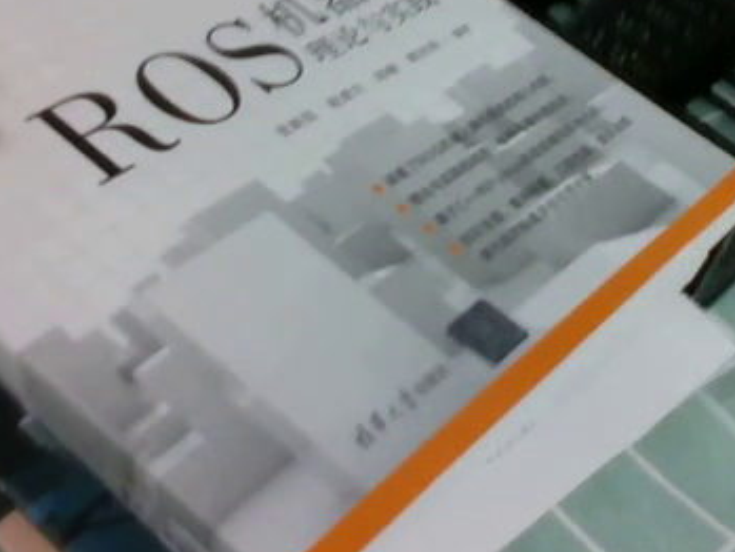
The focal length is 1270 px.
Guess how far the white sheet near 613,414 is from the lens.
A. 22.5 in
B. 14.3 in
B
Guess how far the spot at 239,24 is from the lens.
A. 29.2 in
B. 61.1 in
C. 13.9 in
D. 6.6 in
C
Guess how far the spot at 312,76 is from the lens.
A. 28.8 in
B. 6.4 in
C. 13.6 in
C
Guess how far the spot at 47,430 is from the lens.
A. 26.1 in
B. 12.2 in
B
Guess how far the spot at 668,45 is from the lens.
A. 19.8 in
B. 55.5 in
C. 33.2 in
A
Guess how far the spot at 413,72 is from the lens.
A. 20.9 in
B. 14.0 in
B
